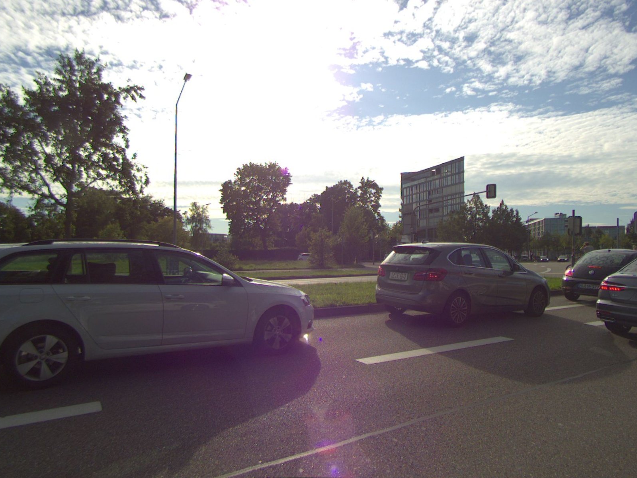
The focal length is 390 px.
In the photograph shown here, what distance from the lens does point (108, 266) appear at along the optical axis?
4.67 m

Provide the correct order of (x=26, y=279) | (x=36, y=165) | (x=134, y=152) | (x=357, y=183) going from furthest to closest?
(x=357, y=183), (x=134, y=152), (x=36, y=165), (x=26, y=279)

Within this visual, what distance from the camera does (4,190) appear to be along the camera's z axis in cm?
1987

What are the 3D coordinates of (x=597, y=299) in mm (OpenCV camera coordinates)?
(4729, 984, 6830)

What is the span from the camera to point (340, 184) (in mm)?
78051

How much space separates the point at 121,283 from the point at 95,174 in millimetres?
18251

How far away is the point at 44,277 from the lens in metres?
4.04

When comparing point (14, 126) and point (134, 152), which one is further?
point (134, 152)

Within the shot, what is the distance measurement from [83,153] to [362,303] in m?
18.9

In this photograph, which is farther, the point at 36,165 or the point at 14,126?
the point at 36,165

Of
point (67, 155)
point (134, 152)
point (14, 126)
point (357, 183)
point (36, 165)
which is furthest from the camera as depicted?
point (357, 183)

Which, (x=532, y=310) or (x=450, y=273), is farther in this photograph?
(x=532, y=310)

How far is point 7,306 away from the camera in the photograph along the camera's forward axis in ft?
12.1

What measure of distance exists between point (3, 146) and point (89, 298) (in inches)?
683

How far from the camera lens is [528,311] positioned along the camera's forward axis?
8.87m

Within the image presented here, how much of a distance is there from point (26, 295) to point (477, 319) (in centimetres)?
749

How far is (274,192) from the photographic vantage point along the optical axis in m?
77.3

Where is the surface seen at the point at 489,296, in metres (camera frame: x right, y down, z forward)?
(3.39, 1.09, 7.90)

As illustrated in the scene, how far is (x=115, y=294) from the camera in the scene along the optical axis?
420 centimetres

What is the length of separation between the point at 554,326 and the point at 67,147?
22.3 metres

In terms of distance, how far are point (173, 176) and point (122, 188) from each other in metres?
2.77

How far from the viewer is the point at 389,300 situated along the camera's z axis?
7884 mm

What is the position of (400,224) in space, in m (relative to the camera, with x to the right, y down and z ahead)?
(7.28, -1.21, 35.17)
